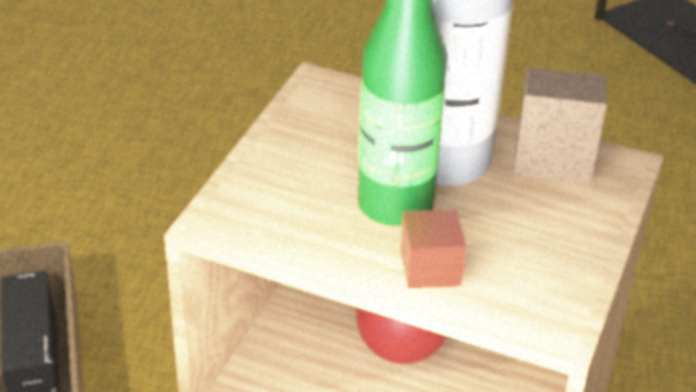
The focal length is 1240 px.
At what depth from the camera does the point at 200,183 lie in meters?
1.938

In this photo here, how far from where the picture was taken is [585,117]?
946mm

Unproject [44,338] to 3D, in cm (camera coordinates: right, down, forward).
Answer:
(-38.0, 17.7, 155.1)

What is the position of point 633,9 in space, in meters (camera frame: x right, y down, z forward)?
(0.536, -0.351, 2.339)

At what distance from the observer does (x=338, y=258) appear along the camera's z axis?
36.01 inches

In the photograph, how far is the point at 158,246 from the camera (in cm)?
182.7

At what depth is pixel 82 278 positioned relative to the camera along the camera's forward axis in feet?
5.814

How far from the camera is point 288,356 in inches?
43.81

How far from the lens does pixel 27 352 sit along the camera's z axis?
1533 millimetres

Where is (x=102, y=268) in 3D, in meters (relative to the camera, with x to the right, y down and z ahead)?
(-0.354, 0.104, 1.789)

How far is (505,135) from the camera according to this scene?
1.033 meters

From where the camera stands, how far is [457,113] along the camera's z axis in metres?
0.936
